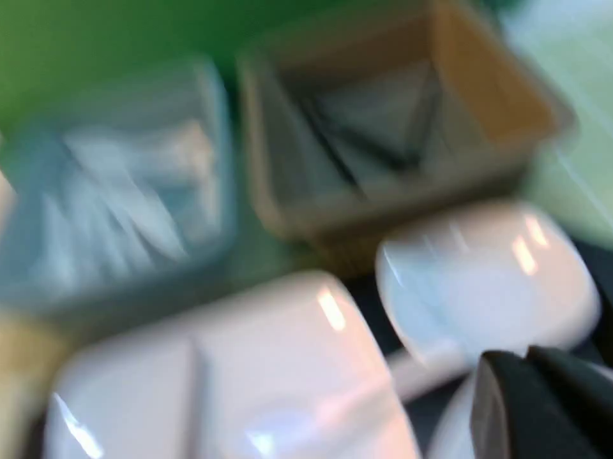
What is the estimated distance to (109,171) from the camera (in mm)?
631

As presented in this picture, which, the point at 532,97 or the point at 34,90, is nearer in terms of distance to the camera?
the point at 532,97

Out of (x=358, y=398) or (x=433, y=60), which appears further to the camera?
(x=433, y=60)

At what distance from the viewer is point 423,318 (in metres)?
0.372

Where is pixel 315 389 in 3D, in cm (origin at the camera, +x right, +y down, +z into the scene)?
(0.6, 10.6, 38.3)

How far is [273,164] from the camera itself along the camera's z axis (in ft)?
1.513

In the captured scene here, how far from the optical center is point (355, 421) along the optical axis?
1.176 ft

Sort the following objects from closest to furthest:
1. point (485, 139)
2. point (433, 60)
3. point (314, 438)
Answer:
1. point (314, 438)
2. point (485, 139)
3. point (433, 60)

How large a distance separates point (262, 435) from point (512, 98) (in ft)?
1.004

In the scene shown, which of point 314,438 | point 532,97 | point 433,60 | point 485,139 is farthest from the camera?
point 433,60

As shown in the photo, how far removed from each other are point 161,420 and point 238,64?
0.416 meters

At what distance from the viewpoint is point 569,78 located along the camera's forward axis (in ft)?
1.745

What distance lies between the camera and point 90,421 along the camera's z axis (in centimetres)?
41.5

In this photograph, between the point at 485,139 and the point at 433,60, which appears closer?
the point at 485,139

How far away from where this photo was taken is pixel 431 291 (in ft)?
1.313

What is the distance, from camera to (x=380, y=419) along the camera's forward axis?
0.353 meters

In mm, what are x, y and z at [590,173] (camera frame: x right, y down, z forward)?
(217, -43, 445)

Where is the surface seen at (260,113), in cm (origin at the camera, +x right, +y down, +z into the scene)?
(-4.0, -10.1, 50.9)

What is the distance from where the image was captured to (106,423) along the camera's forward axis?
16.20 inches

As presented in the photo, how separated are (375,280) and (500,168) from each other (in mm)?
120

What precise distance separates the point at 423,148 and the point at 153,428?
0.326 m

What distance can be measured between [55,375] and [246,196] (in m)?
0.232

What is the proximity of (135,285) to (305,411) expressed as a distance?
0.169 m
